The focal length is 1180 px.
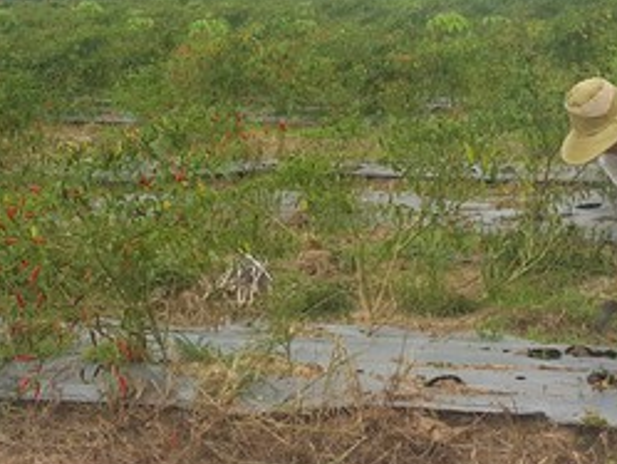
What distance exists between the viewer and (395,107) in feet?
29.9

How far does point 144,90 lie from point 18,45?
13.4ft

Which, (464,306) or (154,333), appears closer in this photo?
(154,333)

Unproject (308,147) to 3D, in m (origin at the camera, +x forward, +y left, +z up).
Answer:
(7.25, 0.00, 0.52)

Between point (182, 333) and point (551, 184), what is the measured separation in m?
2.38

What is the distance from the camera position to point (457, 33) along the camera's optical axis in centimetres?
1360

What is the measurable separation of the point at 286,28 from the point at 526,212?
943 centimetres

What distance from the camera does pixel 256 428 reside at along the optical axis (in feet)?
12.2

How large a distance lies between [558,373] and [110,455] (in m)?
1.50

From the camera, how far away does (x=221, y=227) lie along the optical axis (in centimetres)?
512

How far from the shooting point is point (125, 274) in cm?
391

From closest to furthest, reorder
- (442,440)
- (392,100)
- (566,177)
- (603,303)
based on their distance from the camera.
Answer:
(442,440)
(603,303)
(566,177)
(392,100)

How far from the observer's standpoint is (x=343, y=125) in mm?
7160

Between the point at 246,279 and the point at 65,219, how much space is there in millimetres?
906

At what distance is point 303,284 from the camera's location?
5.05 m

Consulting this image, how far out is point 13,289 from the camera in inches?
160

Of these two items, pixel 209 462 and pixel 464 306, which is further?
pixel 464 306

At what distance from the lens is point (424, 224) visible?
5.81 meters

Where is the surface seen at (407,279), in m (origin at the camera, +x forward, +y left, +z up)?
(5.09, -0.43, -0.20)

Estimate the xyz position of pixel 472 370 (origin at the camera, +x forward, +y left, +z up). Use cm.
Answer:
(406, -56, -48)

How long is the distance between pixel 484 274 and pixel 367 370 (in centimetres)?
132

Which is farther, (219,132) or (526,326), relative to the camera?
(219,132)

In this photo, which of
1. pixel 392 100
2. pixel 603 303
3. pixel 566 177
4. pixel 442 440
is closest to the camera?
pixel 442 440
